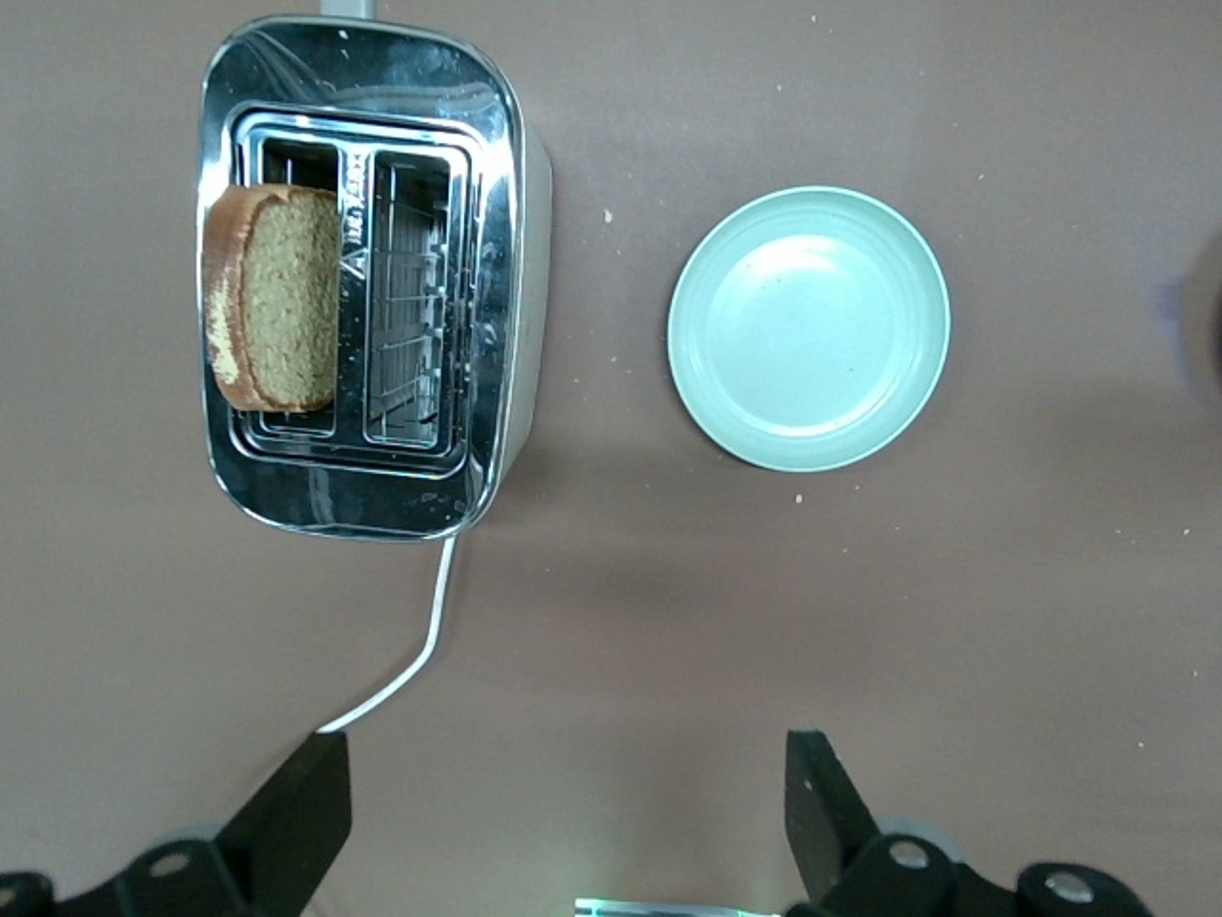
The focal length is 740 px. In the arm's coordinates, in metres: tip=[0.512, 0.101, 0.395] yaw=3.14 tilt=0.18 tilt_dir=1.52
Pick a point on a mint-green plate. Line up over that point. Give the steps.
Mint-green plate: pixel (808, 342)
Spot straight below the gripper: (607, 408)
Offset right in the picture ≈ 0.148 m
Offset up in the picture ≈ 0.045 m
Picture right, in the arm's axes = (cos(yaw), sin(yaw)) = (cos(3.14), sin(3.14)) = (-1.000, 0.002)
Picture up, in the arm's axes = (-sin(yaw), cos(yaw)) = (-0.002, -1.000)
Move = offset right × picture right + offset up × picture up = 0.148 × (-1.000, 0.002) + 0.045 × (-0.002, -1.000) = (-0.148, -0.045) m
Goal = tip + move = (0.512, 0.101) + (-0.148, -0.045) = (0.364, 0.056) m
Distance to move = √((-0.148)² + (-0.045)²) = 0.155 m
Already lined up (within 0.02 m)? 0.155 ≥ 0.02, so no
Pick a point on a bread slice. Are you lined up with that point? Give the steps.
Bread slice: pixel (270, 234)
Spot straight below the gripper: (607, 408)
Offset right in the picture ≈ -0.140 m
Offset up in the picture ≈ 0.121 m
Picture right, in the arm's axes = (cos(yaw), sin(yaw)) = (cos(3.14), sin(3.14)) = (-1.000, 0.002)
Picture up, in the arm's axes = (-sin(yaw), cos(yaw)) = (-0.002, -1.000)
Move = offset right × picture right + offset up × picture up = -0.140 × (-1.000, 0.002) + 0.121 × (-0.002, -1.000) = (0.140, -0.121) m
Goal = tip + move = (0.512, 0.101) + (0.140, -0.121) = (0.652, -0.020) m
Distance to move = √(0.140² + (-0.121)²) = 0.185 m
Lined up (within 0.02 m)? 0.185 ≥ 0.02, so no
